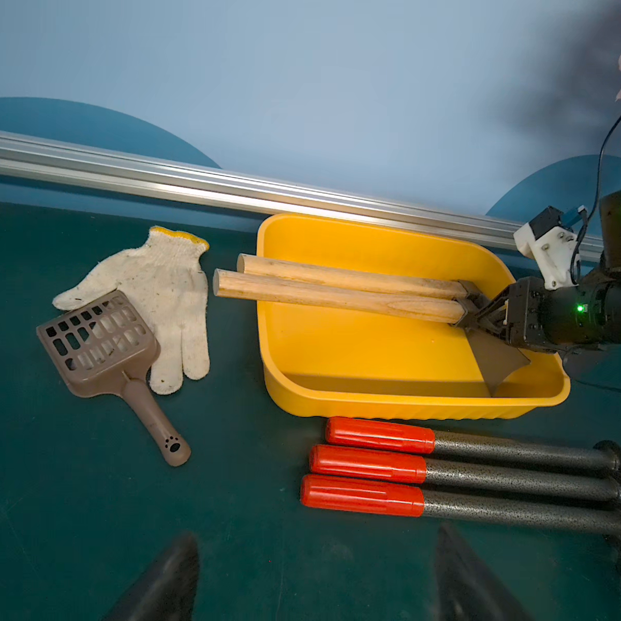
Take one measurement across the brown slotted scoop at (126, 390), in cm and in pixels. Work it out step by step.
Physical size: about 17.2 cm
Endpoints: (79, 308), (170, 465)
Size in pixels = sqrt((170 - 79)^2 + (465 - 308)^2) = 181 px
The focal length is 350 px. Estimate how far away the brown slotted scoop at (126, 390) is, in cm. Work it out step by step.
Distance = focal length * physical size / size in pixels = 350 * 17.2 / 181 = 33.3 cm
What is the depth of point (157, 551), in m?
0.265
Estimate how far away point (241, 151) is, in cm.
42.9
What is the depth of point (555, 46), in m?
0.387
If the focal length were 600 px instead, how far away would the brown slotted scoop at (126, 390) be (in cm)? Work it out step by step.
Distance = focal length * physical size / size in pixels = 600 * 17.2 / 181 = 57.0 cm
